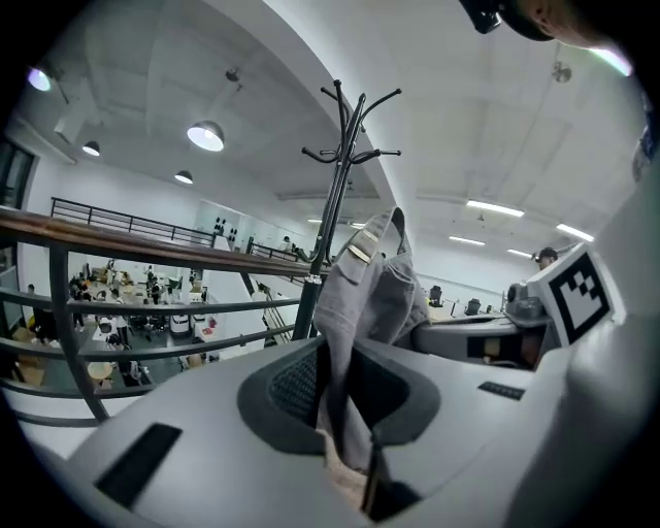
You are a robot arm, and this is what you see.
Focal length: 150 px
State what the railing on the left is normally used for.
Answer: It keeps people from falling over the edge.
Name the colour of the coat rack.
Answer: Black
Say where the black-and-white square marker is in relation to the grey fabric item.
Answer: The black-and-white square marker is to the right of the grey fabric item.
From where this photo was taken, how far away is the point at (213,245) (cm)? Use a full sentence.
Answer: Looking through the camera, the point at (213,245) is about 485 centimeters away.
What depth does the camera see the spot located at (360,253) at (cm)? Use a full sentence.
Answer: Seen from the camera, the spot located at (360,253) lies at a depth of 11 centimeters.
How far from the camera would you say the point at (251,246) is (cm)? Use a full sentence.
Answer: The picture puts the point at (251,246) at a depth of 595 centimeters.
